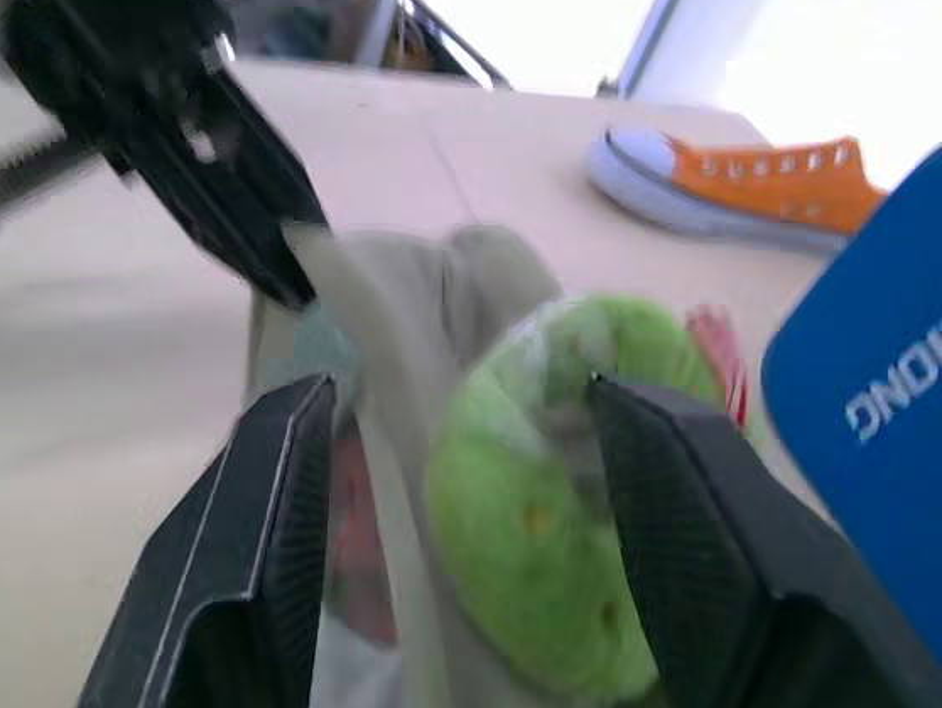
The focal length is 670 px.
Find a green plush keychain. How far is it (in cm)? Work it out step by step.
Pixel: (520, 517)
Endpoints: (516, 670), (612, 297)
Size in pixels = √((612 - 516)² + (670 - 297)²) = 385 px
Real size ≈ 6.0 cm
Depth = focal length · real size / size in pixels = 670 · 6.0 / 385 = 10.4 cm
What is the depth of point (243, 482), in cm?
7.0
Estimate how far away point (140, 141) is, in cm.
16.9
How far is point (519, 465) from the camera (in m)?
0.103
